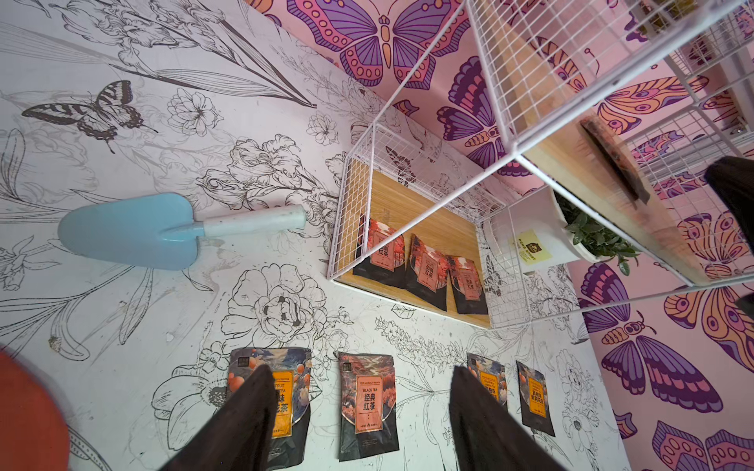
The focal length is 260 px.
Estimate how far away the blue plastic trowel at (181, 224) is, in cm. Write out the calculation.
True size ~ 6.7 cm
Edge pixels: (177, 269), (184, 198)
Size in the image = sqrt((184 - 177)**2 + (269 - 198)**2) = 71 px
Distance = focal length * true size / size in the image = 260 * 6.7 / 71 = 24.5 cm
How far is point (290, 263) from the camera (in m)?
0.30
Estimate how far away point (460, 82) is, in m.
0.53
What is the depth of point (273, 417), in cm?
9.4
